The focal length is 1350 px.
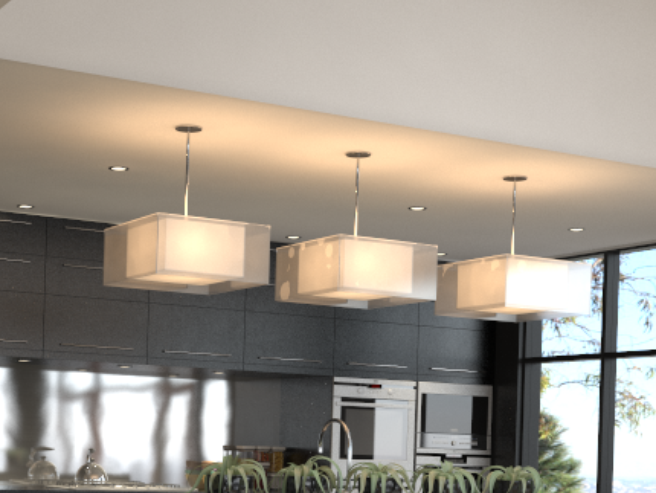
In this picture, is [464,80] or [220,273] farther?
[464,80]

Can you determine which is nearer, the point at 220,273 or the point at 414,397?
the point at 220,273

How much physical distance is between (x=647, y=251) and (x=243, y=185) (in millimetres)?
3170

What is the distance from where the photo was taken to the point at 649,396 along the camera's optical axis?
901cm

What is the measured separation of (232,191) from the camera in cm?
751

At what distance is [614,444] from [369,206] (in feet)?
8.64

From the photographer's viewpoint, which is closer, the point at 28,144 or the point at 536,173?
the point at 28,144

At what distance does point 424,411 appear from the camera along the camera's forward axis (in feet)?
32.0

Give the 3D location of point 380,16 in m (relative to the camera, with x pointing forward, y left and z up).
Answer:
(5.99, -0.21, 0.96)

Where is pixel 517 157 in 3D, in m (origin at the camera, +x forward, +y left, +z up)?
(6.61, -0.88, 0.40)

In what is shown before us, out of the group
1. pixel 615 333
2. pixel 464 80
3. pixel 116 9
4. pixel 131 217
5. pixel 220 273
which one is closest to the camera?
pixel 116 9

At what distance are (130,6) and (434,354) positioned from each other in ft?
16.6

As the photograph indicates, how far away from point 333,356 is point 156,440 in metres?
1.37

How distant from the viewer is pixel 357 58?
232 inches

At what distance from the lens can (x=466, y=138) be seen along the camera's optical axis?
6.22m

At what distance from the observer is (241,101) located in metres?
5.61

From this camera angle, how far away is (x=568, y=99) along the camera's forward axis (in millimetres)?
6533

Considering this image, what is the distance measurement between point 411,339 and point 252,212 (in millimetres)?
2092

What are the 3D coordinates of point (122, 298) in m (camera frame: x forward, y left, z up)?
(8.54, 1.30, -0.32)

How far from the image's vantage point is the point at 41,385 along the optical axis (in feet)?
29.2

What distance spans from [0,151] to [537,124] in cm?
254

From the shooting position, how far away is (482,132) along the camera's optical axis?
6237mm

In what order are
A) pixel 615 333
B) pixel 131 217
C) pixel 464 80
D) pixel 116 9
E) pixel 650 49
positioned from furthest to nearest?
pixel 615 333 > pixel 131 217 > pixel 650 49 > pixel 464 80 > pixel 116 9
